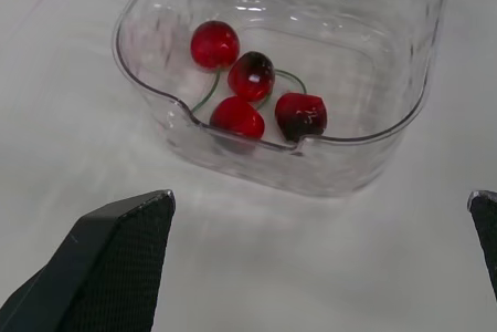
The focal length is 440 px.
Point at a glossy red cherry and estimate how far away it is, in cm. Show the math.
Location: (299, 112)
Opposite edges: (275, 117), (326, 117)
Apparent span = 326 - 275 = 51 px
True span ~ 2.9 cm
Distance from the camera = focal length * true span / apparent span = 440 * 2.9 / 51 = 25.0 cm
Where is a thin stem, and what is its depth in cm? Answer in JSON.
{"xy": [217, 81], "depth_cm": 28.0}
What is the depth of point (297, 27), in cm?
30.8
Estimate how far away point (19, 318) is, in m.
0.056
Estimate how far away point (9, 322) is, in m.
0.056
